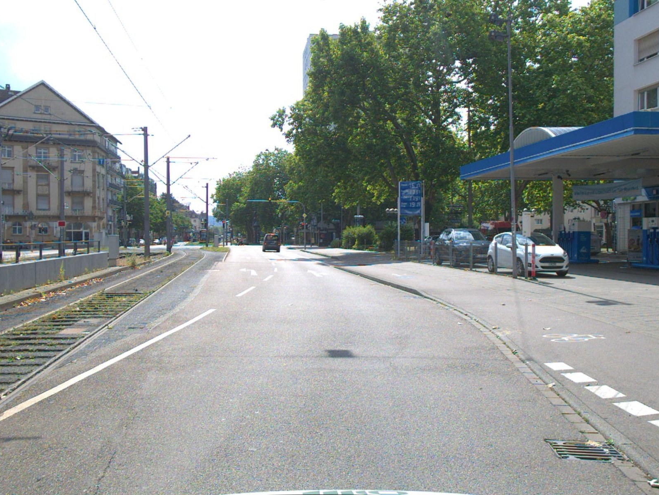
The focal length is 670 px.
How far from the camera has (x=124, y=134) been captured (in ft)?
128

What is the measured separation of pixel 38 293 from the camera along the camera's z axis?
1571 cm

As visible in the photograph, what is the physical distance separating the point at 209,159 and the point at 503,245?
839 inches

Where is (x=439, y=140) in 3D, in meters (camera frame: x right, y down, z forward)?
(8.68, -7.99, 52.49)

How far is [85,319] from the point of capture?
39.4ft

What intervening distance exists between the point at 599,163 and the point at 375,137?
22312mm

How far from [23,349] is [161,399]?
3431 millimetres

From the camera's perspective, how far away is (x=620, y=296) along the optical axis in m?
15.2

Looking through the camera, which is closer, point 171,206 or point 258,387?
point 258,387

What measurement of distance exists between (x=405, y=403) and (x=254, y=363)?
99.5 inches

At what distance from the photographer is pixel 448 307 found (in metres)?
15.1

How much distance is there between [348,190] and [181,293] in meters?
47.5

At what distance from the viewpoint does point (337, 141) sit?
54301 millimetres

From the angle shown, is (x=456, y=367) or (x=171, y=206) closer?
(x=456, y=367)

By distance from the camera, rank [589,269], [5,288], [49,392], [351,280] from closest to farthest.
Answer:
1. [49,392]
2. [5,288]
3. [351,280]
4. [589,269]

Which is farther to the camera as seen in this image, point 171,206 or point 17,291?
point 171,206

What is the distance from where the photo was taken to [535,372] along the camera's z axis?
317 inches

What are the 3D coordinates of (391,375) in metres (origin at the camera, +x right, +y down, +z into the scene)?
(0.71, 1.41, 7.73)

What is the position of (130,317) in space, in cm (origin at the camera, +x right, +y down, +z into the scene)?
(-378, 126, 1260)

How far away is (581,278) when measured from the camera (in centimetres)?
2114

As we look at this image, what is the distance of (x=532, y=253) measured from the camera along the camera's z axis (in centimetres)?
2072

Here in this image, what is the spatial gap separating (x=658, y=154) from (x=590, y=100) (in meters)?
23.3

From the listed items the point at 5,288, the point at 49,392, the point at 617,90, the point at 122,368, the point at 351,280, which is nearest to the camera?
the point at 49,392
